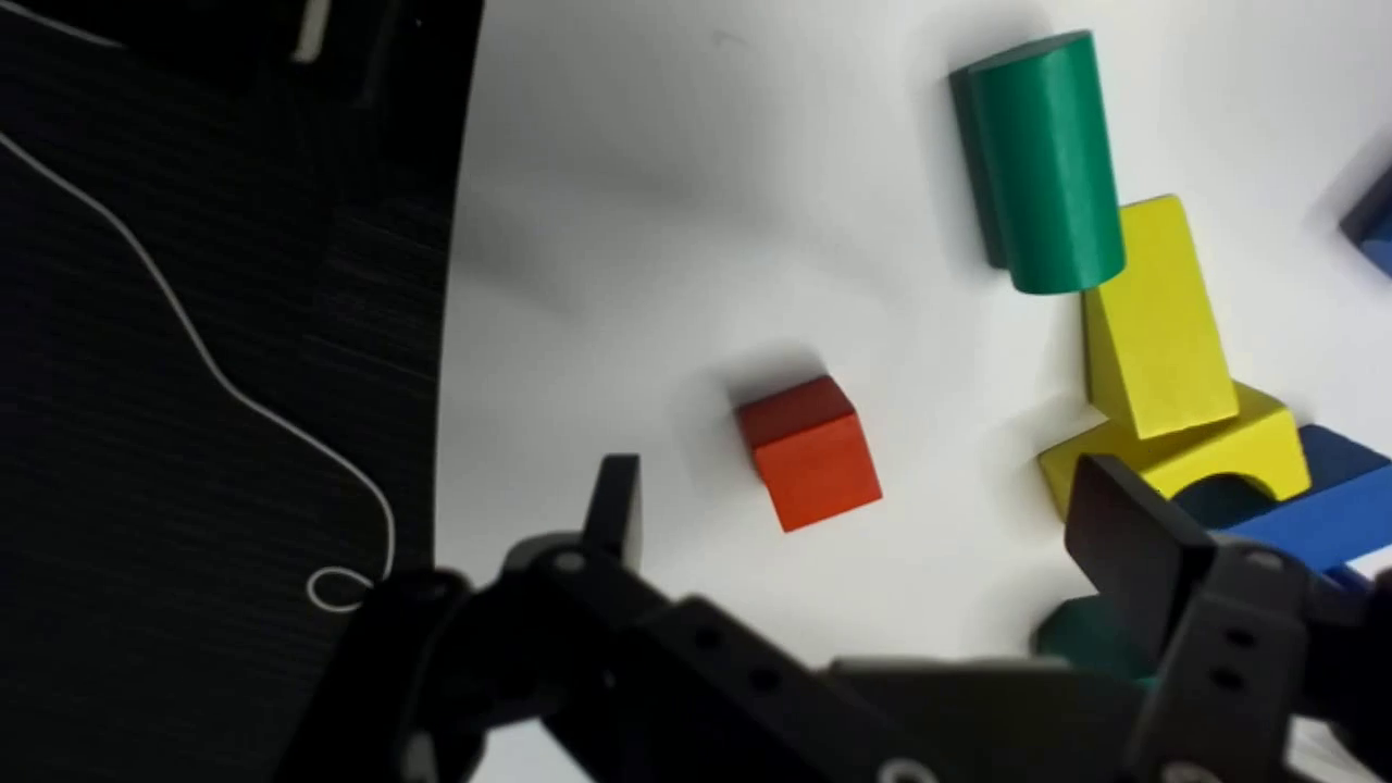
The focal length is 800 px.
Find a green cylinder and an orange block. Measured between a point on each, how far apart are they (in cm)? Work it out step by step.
Green cylinder: pixel (1036, 126), depth ≈ 20.1 cm
Orange block: pixel (805, 438), depth ≈ 22.0 cm
Offset in the image plane ≈ 9.8 cm
Depth offset = 22.0 - 20.1 = 1.9 cm
Total distance = √(offset in the image plane² + depth offset²) = √(9.8² + 1.9²) = 10.0 cm
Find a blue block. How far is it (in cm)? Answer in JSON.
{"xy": [1331, 523], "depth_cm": 24.2}
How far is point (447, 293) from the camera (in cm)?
22.6
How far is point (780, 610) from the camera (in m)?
0.277
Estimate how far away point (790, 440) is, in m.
0.220
